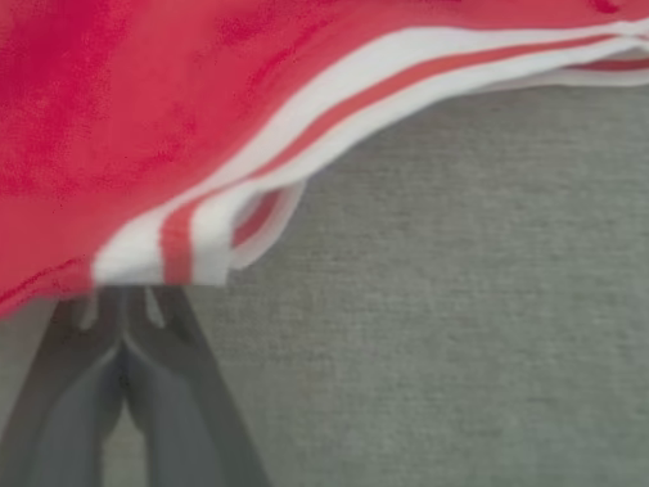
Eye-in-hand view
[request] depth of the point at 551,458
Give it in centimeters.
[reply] 14 cm.
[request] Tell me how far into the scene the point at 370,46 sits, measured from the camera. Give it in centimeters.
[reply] 12 cm.
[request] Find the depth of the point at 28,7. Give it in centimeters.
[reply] 10 cm.
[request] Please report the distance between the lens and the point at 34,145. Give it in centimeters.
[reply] 10 cm.
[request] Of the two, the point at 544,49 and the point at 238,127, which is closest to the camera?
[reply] The point at 238,127.
